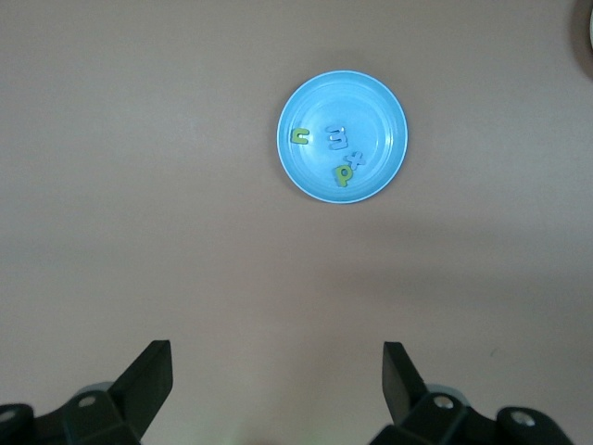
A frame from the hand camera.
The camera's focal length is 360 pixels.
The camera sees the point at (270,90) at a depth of 565 millimeters.
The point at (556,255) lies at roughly 593 millimeters from the camera.
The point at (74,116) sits 579 millimeters from the camera.
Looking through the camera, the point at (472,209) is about 585 millimeters away.
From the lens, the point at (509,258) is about 596 millimeters away.
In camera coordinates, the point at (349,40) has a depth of 549 millimeters.
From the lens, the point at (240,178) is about 588 millimeters away.
